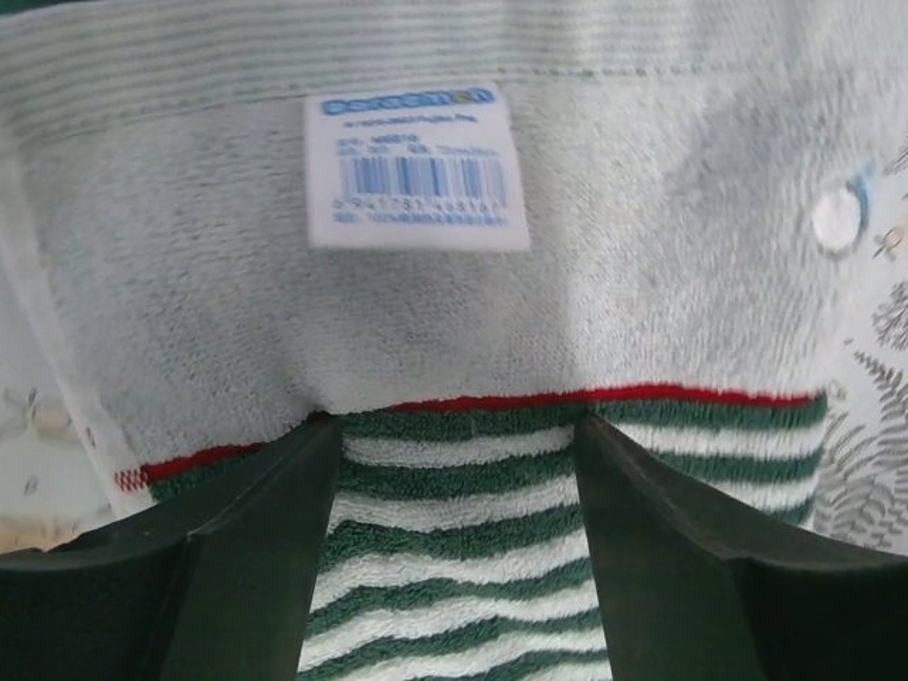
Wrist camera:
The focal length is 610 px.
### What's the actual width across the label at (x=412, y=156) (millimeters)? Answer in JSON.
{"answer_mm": 45}

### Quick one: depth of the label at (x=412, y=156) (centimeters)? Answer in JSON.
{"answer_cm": 12.8}

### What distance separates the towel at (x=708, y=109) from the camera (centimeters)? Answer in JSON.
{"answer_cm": 13.6}

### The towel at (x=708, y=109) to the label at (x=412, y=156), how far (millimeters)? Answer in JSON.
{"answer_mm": 68}

